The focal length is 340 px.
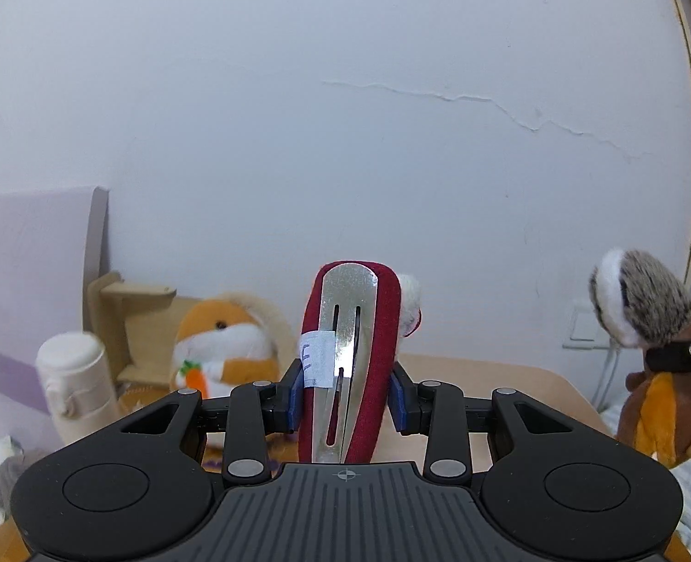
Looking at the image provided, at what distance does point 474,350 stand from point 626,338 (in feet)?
1.35

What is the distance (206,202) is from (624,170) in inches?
28.19

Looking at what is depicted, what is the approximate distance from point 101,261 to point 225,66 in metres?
0.36

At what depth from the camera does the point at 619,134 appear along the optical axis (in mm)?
433

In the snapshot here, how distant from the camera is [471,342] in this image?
525 mm

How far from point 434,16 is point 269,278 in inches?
18.47

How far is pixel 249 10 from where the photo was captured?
376 millimetres

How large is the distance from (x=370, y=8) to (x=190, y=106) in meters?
0.30

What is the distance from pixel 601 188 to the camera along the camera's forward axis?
461 mm

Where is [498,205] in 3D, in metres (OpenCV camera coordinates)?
(0.228, -0.114, 0.468)

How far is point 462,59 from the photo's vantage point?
0.41 m

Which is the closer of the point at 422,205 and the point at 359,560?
the point at 359,560

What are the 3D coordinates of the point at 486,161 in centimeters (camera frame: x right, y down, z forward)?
(20.5, -17.4, 45.0)

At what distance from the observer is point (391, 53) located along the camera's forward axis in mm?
405

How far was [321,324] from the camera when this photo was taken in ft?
0.42

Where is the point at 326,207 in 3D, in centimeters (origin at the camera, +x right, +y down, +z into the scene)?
(-2.6, -10.0, 46.3)

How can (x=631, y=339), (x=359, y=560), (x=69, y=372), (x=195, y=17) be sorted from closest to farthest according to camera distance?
(x=359, y=560) → (x=631, y=339) → (x=69, y=372) → (x=195, y=17)

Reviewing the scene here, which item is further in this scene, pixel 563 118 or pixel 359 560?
pixel 563 118

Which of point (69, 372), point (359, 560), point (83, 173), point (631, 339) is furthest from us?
point (83, 173)

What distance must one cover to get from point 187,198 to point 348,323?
0.42m

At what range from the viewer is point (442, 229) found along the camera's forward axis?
18.72 inches

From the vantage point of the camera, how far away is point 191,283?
483mm
